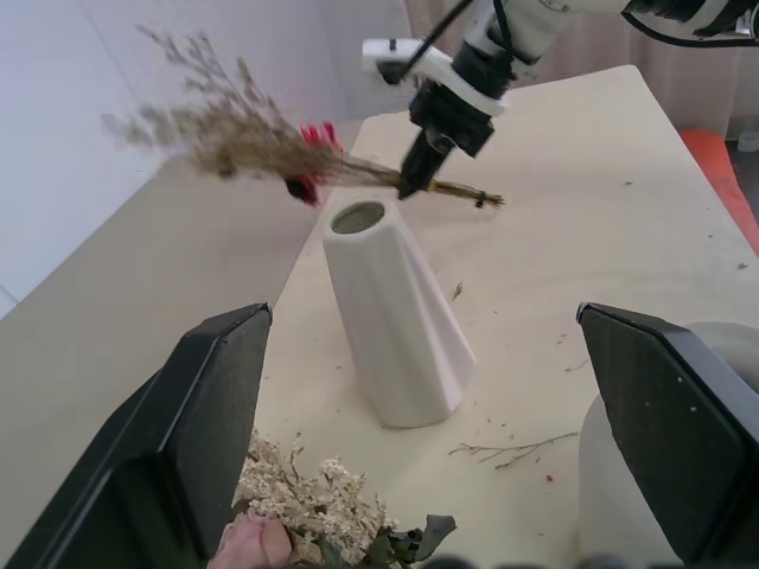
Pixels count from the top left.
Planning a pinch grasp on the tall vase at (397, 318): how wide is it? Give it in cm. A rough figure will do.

6 cm

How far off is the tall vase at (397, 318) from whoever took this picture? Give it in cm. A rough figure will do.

26 cm

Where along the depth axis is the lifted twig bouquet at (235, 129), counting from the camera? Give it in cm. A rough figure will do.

35 cm

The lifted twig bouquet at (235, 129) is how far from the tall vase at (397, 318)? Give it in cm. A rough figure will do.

20 cm

